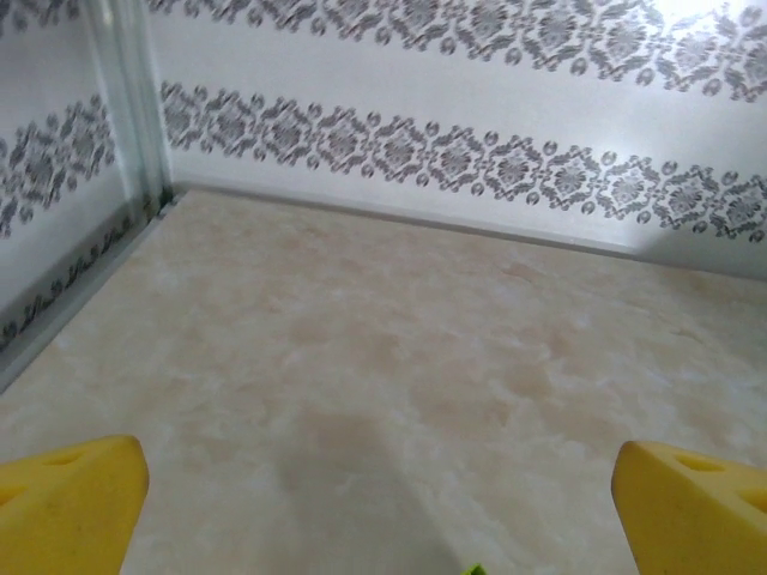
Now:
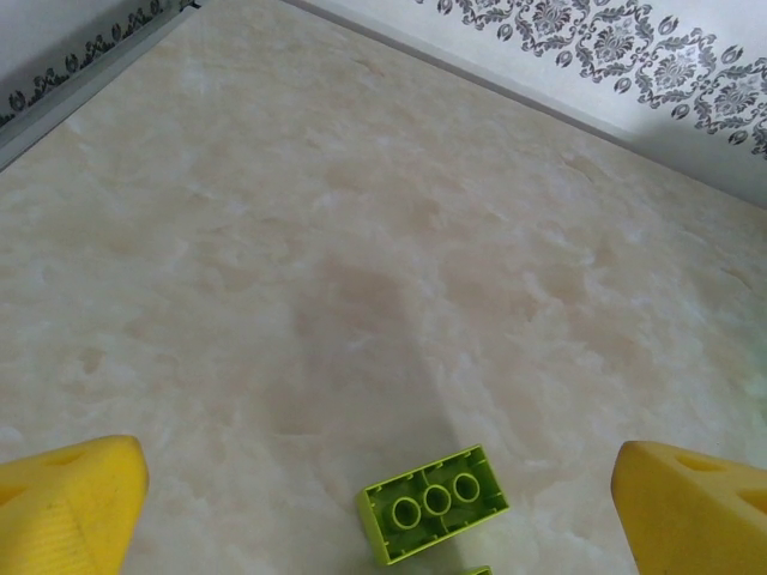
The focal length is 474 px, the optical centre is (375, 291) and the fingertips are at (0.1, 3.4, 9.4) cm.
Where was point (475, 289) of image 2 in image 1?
[446, 407]
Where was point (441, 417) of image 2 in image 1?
[439, 542]
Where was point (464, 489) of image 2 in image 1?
out of view
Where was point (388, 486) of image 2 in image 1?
out of view
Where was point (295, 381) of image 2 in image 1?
[289, 539]
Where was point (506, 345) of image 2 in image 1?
[487, 454]
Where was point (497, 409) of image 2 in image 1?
[492, 520]
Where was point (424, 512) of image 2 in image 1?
out of view
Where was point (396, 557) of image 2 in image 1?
out of view
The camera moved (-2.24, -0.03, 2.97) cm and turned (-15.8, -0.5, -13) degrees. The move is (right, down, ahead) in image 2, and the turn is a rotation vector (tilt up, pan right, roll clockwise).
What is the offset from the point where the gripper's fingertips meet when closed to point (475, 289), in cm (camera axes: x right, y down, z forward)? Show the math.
Same point in image 1: (446, 407)
Lens distortion: small
With the camera's turn undone = (446, 407) rotated by (15.8, 0.5, 13) degrees = (435, 288)
Disparity in x = 435 − 475 = -40 px
Pixels from centre = 435 − 375 = 60 px
Depth = (focal length × move right − pixels from centre × move ahead) ÷ disparity = (474 × (-2.24) − 60 × 2.97) ÷ (-40) = (-1061.76 − 178.2) ÷ (-40) = -1239.96 ÷ (-40) = 31.0 cm
Right of the camera = (x − centre x) × depth ÷ focal length = (475 − 375) × 31.0 ÷ 474 = 6.5 cm
Down from the camera = (y − centre y) × depth ÷ focal length = (289 − 291) × 31.0 ÷ 474 = -0.1 cm
From the fingertips = (right, down, depth) − fingertips = (6.5, -0.1, 31.0) − (0.1, 3.4, 9.4) = (6.4, -3.5, 21.6) cm
Would the fingertips close on that exact spot? no
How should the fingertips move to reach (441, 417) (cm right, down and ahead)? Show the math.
Same point in image 1: (439, 542)
Lens distortion: small
With the camera's turn undone = (439, 542) rotated by (15.8, 0.5, 13) degrees = (398, 401)
Disparity in x = 398 − 441 = -43 px
Pixels from centre = 398 − 375 = 23 px
Depth = (focal length × move right − pixels from centre × move ahead) ÷ disparity = (474 × (-2.24) − 23 × 2.97) ÷ (-43) = (-1061.76 − 68.31) ÷ (-43) = -1130.07 ÷ (-43) = 26.3 cm
Right of the camera = (x − centre x) × depth ÷ focal length = (441 − 375) × 26.3 ÷ 474 = 3.7 cm
Down from the camera = (y − centre y) × depth ÷ focal length = (417 − 291) × 26.3 ÷ 474 = 7.0 cm
From the fingertips = (right, down, depth) − fingertips = (3.7, 7.0, 26.3) − (0.1, 3.4, 9.4) = (3.6, 3.6, 16.9) cm
Would the fingertips close on that exact spot? no
